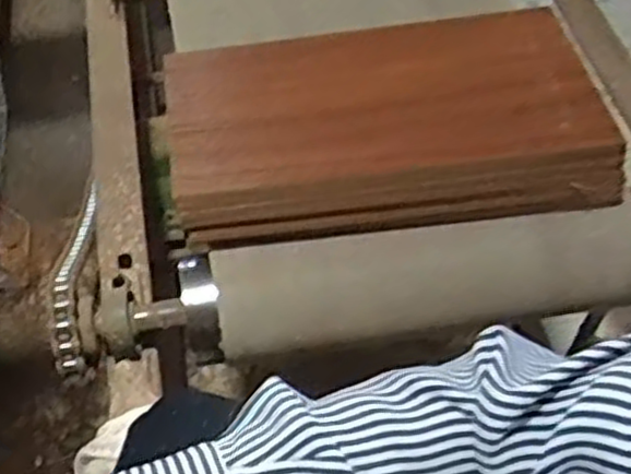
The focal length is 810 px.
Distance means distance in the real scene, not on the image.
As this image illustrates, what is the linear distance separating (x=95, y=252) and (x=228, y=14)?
0.335 m

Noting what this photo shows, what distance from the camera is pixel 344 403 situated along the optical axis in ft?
1.367

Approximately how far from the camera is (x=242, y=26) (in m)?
0.965

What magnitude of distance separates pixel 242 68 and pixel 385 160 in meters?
0.196

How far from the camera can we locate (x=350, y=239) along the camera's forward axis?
0.761m

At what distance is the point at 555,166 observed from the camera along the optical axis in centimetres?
75.6

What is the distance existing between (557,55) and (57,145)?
130.1 centimetres

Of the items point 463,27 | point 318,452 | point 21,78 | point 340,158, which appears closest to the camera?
point 318,452

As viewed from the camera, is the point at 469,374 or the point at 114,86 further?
the point at 114,86

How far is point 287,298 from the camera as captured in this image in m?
0.755

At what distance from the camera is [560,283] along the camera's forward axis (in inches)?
31.46

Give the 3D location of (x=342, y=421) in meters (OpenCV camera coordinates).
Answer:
(0.013, 0.091, 0.407)

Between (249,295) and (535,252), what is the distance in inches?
10.54

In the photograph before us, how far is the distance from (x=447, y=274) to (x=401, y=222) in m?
0.070

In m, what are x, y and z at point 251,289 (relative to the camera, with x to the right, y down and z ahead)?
(-0.059, 0.049, 0.745)

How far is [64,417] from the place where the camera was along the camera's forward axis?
1406 millimetres

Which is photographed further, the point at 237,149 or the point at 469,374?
the point at 237,149

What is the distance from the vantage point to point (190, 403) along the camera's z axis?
25.49 inches

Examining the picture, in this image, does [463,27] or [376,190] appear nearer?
[376,190]

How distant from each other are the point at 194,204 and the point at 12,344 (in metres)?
0.916

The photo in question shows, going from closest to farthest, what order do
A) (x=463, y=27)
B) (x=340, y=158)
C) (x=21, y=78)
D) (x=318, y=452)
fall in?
1. (x=318, y=452)
2. (x=340, y=158)
3. (x=463, y=27)
4. (x=21, y=78)

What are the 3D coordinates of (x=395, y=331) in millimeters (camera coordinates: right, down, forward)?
(75, 90, 790)

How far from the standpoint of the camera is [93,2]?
116.7 centimetres
